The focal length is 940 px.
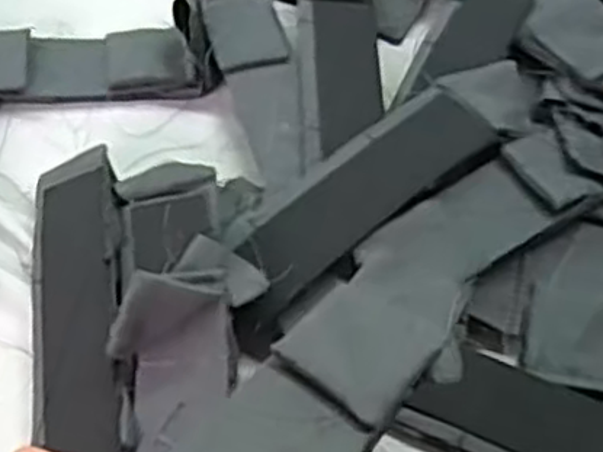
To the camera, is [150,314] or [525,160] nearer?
[150,314]

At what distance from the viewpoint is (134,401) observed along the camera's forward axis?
42.5cm

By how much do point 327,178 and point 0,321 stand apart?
7.07 inches

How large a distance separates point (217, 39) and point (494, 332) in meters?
0.221

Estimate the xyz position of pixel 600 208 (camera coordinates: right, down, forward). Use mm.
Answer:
(158, -10, 514)

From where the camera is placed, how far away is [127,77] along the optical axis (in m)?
0.531

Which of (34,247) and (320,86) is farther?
(320,86)

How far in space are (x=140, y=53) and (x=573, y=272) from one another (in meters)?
0.270

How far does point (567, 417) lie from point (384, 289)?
5.70 inches

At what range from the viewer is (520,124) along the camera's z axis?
51.2 centimetres

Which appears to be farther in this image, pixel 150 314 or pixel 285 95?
pixel 285 95

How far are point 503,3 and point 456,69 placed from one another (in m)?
0.053

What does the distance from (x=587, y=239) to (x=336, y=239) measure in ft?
0.465

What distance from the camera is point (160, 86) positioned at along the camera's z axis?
538 millimetres

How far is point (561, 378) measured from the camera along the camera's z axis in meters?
0.465

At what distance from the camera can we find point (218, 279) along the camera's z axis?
422 millimetres

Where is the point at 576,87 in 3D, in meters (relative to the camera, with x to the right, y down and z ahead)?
(0.151, -0.077, 0.531)

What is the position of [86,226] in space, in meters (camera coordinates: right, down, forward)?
(-0.107, 0.000, 0.459)

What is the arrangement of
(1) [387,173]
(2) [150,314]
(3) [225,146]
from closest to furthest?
(2) [150,314] → (1) [387,173] → (3) [225,146]

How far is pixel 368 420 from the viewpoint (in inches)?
12.54

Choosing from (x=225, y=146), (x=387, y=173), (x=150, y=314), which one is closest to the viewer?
(x=150, y=314)

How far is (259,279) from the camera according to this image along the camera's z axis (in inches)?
17.64

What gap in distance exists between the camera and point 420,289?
0.385 meters
